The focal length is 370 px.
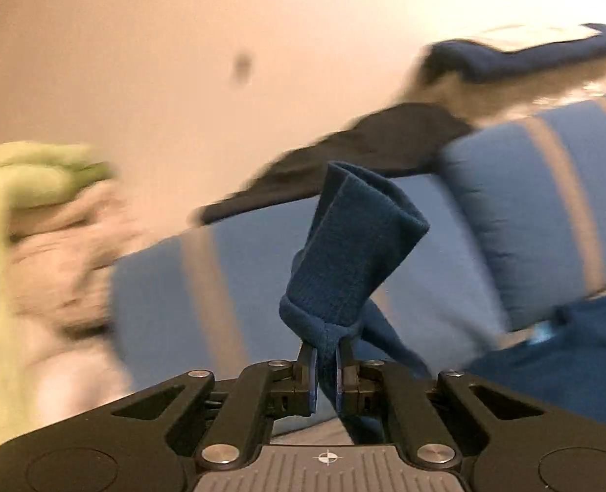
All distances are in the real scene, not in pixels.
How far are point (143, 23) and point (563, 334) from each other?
1.005 m

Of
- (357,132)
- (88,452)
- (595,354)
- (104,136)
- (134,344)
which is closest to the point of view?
(88,452)

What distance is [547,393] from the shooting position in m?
0.319

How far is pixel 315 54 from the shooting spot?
0.695m

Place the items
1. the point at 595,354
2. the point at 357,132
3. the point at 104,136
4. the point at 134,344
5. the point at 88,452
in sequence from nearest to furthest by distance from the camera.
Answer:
1. the point at 88,452
2. the point at 595,354
3. the point at 134,344
4. the point at 357,132
5. the point at 104,136

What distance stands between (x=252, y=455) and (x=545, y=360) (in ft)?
1.491

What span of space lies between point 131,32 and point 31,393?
76.7 centimetres

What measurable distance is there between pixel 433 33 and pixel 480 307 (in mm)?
601

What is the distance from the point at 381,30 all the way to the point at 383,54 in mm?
58

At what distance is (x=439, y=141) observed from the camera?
0.508 metres

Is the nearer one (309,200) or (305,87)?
(309,200)

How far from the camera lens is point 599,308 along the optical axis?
0.384m

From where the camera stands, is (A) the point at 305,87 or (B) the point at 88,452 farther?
(A) the point at 305,87

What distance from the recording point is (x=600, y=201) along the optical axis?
1.390 feet

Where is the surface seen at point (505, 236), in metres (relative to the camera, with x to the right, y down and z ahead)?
(0.282, -0.015, 0.455)

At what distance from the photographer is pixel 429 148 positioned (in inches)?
20.06

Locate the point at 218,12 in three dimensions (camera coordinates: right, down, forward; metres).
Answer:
(-0.194, -0.516, 0.670)

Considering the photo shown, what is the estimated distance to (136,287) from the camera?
45.8 centimetres

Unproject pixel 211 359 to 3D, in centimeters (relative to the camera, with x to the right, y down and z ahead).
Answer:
(-11.7, 14.1, 43.3)

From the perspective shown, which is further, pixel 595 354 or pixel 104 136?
pixel 104 136

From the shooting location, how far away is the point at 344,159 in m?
0.527

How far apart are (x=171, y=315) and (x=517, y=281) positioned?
477 millimetres

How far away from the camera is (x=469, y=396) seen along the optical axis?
7.3 centimetres
